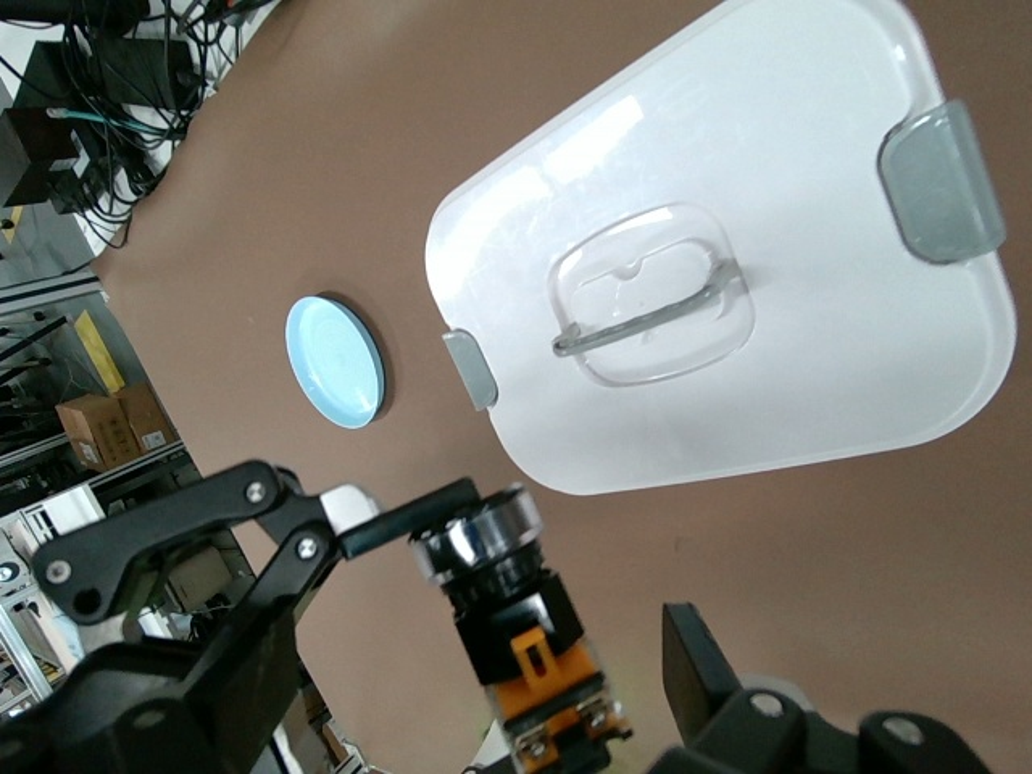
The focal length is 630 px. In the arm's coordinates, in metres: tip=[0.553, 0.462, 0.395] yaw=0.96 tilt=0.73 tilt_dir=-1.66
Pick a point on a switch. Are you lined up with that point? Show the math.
Switch: at (516, 621)
Where the gripper would land, going straight down: (483, 612)
Offset right in the picture ≈ 0.008 m
Offset up in the picture ≈ -0.002 m
Picture right, in the arm's axes = (cos(yaw), sin(yaw)) = (cos(0.96), sin(0.96)) = (0.574, 0.819)
Picture up, in the arm's axes = (-sin(yaw), cos(yaw)) = (-0.819, 0.574)
Move = offset right × picture right + offset up × picture up = 0.008 × (0.574, 0.819) + (-0.002) × (-0.819, 0.574) = (0.006, 0.005) m
Goal = tip + move = (0.553, 0.462) + (0.006, 0.005) = (0.559, 0.467) m
Distance to move = √(0.006² + 0.005²) = 0.008 m
Lined up (within 0.02 m)? 0.008 < 0.02, so yes
